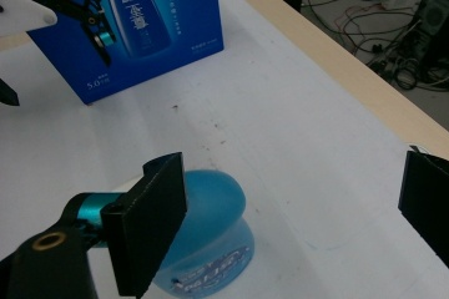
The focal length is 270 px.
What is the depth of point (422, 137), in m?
0.406
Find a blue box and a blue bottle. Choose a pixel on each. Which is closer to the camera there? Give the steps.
Blue box: pixel (170, 35), depth ≈ 40.9 cm
Blue bottle: pixel (210, 253), depth ≈ 18.1 cm
Comparison: 18.1 < 40.9
Closer: blue bottle
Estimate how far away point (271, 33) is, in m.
0.521
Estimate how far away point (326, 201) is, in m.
0.330
